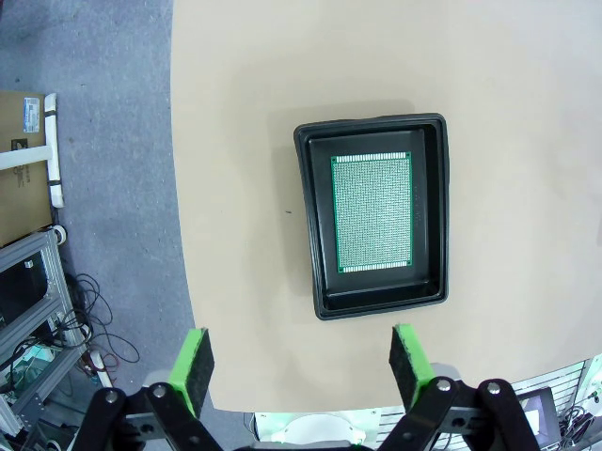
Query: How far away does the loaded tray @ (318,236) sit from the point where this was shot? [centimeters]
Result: 31.8
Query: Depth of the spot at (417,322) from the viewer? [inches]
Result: 14.5
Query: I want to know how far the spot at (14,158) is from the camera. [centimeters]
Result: 87.5
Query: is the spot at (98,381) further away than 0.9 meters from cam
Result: Yes.
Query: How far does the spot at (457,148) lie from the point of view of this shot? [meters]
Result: 0.312
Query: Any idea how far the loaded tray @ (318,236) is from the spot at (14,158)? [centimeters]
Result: 120.8
